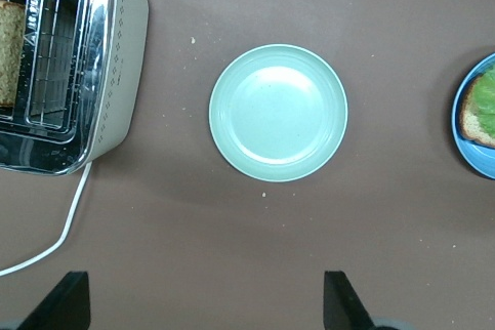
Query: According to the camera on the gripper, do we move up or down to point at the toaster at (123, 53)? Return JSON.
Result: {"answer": "up"}
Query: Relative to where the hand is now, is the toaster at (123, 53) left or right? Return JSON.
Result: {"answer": "left"}
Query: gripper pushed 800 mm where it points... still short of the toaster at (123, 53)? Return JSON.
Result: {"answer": false}
